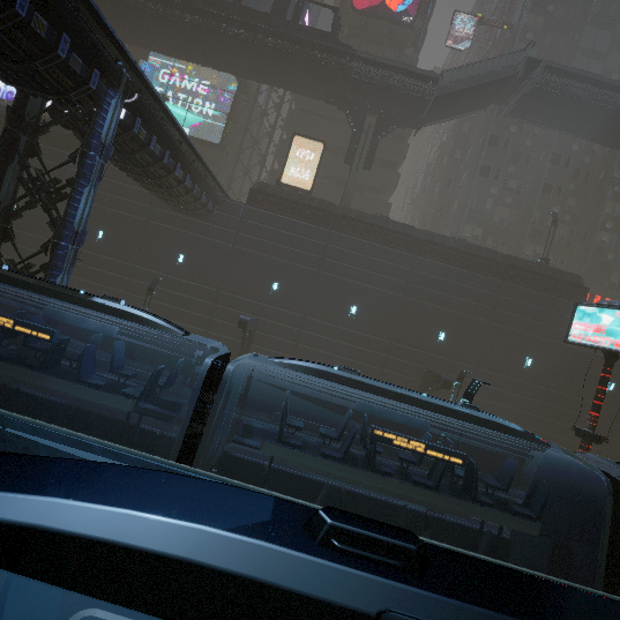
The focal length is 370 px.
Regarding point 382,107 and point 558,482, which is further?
point 382,107

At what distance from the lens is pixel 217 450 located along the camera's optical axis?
867 centimetres

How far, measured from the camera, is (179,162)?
1775cm

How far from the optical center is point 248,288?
81.8 feet

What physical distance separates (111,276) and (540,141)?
3972cm

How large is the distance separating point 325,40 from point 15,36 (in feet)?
73.5

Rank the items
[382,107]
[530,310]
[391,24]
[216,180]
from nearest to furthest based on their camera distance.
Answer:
[216,180]
[530,310]
[382,107]
[391,24]

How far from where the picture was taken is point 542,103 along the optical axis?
27481mm

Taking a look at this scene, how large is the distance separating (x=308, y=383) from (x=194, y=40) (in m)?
26.6

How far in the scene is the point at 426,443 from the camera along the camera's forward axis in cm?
708

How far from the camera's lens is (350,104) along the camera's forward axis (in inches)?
1123

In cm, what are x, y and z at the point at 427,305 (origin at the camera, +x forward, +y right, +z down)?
(2459, 786, -31)

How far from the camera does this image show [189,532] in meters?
1.39

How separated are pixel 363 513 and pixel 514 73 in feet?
99.2

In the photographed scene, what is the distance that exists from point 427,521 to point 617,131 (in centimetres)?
3376

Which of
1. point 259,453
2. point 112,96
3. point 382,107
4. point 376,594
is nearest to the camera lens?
point 376,594

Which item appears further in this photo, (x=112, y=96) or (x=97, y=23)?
(x=112, y=96)

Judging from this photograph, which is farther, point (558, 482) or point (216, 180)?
point (216, 180)

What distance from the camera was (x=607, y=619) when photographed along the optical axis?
158 cm

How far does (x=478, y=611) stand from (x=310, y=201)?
2555 cm

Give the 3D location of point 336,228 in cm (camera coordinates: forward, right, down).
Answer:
(2515, 182, -559)

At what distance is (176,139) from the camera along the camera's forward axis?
16360 millimetres

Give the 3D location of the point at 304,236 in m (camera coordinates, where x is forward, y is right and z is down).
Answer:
(24.95, -0.38, -5.00)
